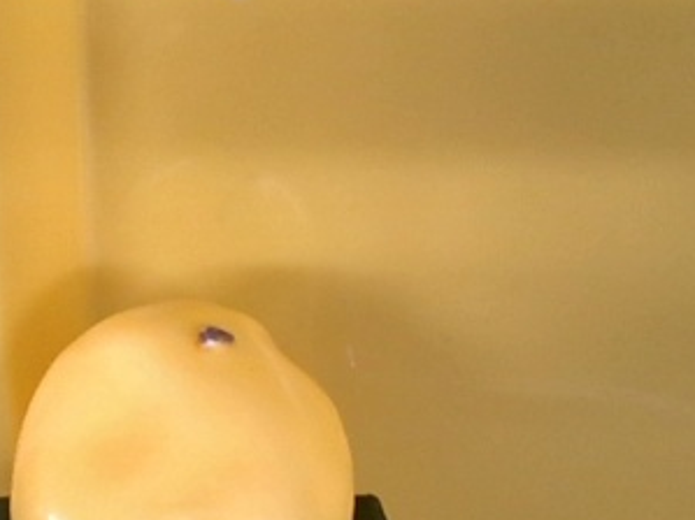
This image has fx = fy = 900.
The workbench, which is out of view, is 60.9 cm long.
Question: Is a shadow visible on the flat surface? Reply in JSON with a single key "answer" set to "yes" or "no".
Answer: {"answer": "yes"}

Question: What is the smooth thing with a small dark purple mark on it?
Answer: A rounded, lumpy yellow-orange object

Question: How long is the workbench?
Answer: The workbench is 60.9 cm long.

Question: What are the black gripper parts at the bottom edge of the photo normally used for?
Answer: They are normally used for grasping and holding objects.

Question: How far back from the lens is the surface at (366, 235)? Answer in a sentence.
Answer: Seen from the camera, the surface at (366, 235) lies at a depth of 17.8 centimetres.

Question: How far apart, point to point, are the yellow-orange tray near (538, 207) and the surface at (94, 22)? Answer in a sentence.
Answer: The surface at (94, 22) lies at a distance from the yellow-orange tray near (538, 207) of about 9.1 centimetres.

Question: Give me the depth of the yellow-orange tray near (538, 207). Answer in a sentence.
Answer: The camera is separated from the yellow-orange tray near (538, 207) by 18.0 centimetres.

